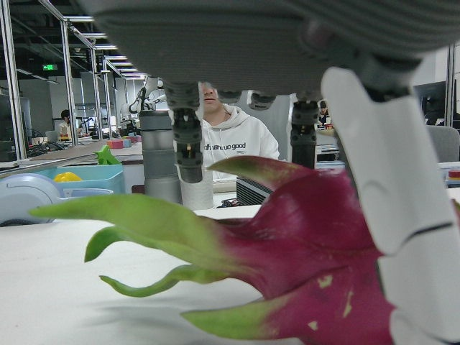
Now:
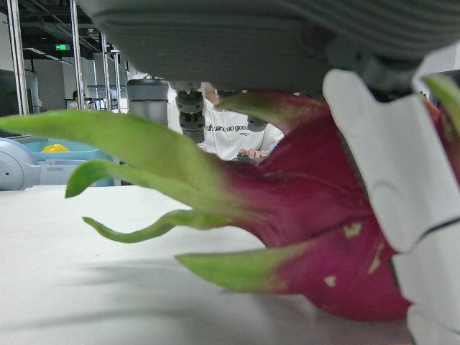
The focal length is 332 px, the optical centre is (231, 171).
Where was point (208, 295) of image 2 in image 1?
hidden
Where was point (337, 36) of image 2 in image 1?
on the gripper
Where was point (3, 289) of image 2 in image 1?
[83, 319]
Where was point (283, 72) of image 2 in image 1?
on the gripper
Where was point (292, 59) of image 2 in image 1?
on the gripper
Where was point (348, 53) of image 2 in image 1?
on the gripper
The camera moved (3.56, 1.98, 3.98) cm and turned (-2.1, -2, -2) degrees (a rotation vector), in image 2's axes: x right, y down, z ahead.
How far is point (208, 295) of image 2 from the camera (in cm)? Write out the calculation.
Match in image 1: hidden, so can't triangulate
Depth by eye: about 18.1 cm
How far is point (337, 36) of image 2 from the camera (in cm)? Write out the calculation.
Match in image 1: it moves with the camera, so can't triangulate
Depth by eye: about 7.2 cm
